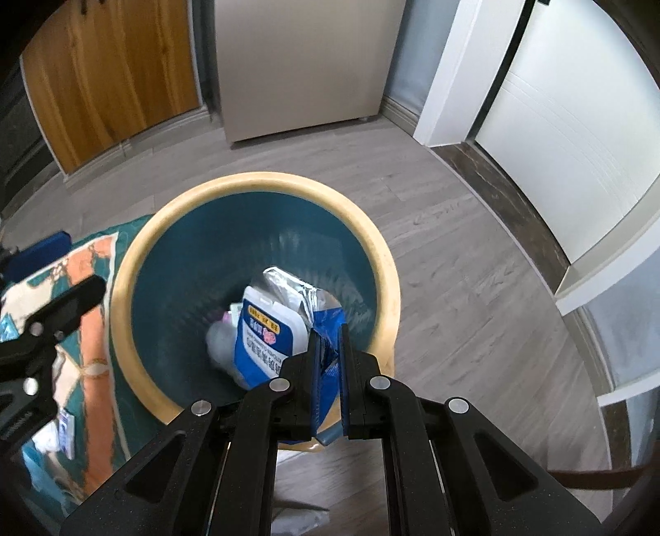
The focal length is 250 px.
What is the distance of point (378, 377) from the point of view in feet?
0.267

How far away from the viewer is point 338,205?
0.244 meters

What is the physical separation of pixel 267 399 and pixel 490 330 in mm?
568

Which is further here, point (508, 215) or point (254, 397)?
point (508, 215)

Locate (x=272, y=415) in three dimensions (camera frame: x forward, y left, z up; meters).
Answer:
(0.066, 0.018, -0.043)

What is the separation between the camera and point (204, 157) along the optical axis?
0.651 metres

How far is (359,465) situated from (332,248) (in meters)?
0.360

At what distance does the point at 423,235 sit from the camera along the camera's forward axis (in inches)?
23.08

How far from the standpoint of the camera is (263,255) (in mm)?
332

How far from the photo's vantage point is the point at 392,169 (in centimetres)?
69.8

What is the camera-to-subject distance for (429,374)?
428 millimetres

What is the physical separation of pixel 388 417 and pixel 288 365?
4.6cm

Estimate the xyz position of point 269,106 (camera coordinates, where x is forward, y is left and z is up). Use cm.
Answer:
(59.5, 17.2, 47.4)

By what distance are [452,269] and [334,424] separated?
1.646 feet

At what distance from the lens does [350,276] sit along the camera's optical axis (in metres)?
0.269

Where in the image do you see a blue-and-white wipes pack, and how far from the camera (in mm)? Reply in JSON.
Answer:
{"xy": [264, 334], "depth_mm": 168}

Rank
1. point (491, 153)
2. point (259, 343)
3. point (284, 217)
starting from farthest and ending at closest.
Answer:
1. point (491, 153)
2. point (284, 217)
3. point (259, 343)

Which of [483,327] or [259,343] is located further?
[483,327]
